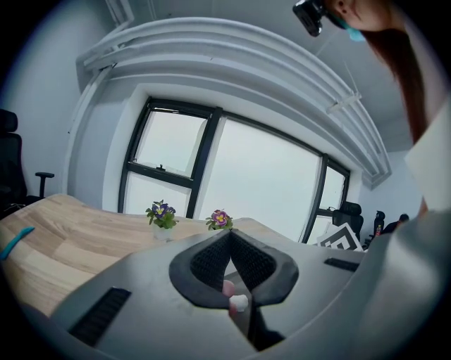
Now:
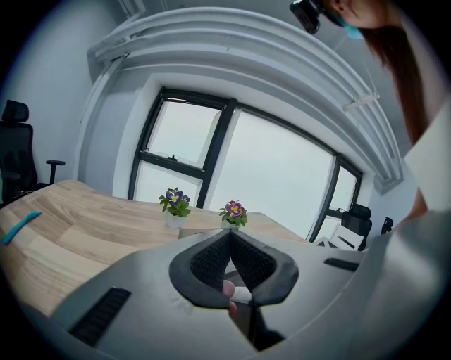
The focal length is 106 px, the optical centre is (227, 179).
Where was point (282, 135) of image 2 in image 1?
[267, 140]
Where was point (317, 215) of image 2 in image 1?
[308, 215]
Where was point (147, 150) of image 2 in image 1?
[135, 161]
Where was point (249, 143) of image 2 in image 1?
[236, 150]
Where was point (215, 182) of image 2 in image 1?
[204, 190]
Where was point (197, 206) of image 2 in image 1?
[187, 216]
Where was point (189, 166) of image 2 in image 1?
[177, 176]
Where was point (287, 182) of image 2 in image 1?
[275, 186]
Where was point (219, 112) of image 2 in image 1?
[205, 120]
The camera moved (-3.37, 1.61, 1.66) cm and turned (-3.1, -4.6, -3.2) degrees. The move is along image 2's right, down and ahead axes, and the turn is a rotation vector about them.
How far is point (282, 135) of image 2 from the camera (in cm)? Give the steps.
In image 1: (267, 140)
Lens distortion: too large to triangulate
Estimated depth ~ 111.7 cm
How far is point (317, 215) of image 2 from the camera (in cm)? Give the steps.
In image 1: (308, 215)
Lens distortion: too large to triangulate
Estimated depth ~ 122.0 cm
